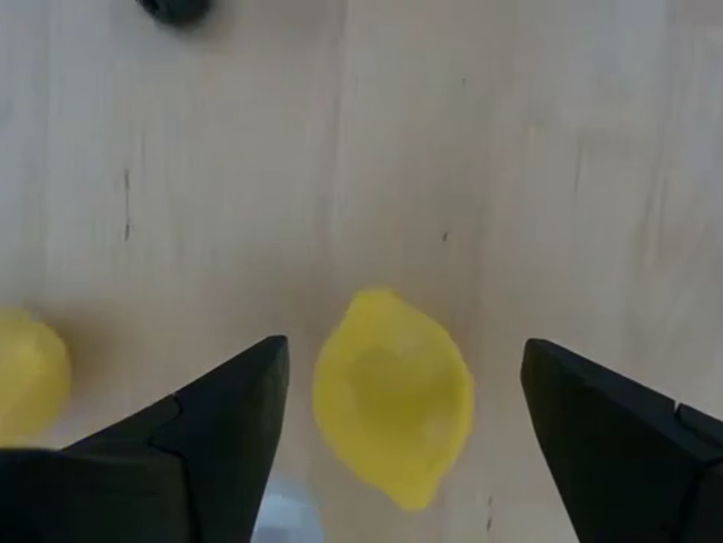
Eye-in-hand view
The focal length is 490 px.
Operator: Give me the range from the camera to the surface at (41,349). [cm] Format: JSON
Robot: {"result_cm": 13.0}
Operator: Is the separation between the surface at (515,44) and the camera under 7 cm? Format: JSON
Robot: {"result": false}
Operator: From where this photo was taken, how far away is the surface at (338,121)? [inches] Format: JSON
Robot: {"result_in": 5.7}
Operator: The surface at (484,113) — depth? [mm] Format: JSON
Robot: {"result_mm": 145}
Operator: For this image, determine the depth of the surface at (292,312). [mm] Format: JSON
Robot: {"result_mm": 151}
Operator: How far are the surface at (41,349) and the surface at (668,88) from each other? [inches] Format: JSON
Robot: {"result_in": 7.6}
